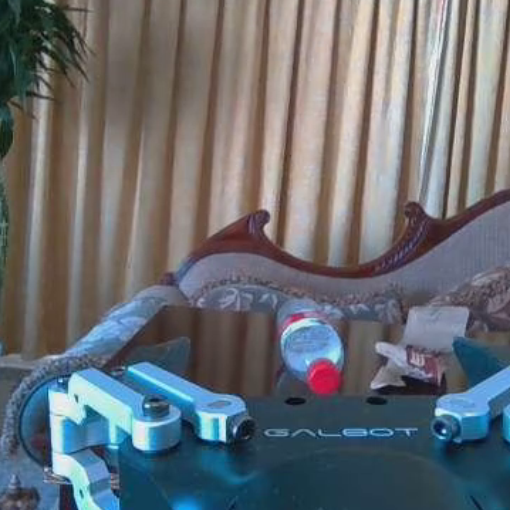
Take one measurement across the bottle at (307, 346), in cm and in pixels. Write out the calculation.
Physical size ≈ 6.9 cm
Edges: (282, 350), (341, 342)
Size in pixels = sqrt((341 - 282)^2 + (350 - 342)^2) = 60 px
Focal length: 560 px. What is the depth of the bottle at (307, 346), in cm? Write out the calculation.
Distance from the camera = focal length * physical size / size in pixels = 560 * 6.9 / 60 = 64.4 cm
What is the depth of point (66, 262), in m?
2.590
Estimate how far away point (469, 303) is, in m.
1.798
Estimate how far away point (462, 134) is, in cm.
259.6
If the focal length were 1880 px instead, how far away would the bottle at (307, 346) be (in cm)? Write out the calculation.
Distance from the camera = focal length * physical size / size in pixels = 1880 * 6.9 / 60 = 216.2 cm
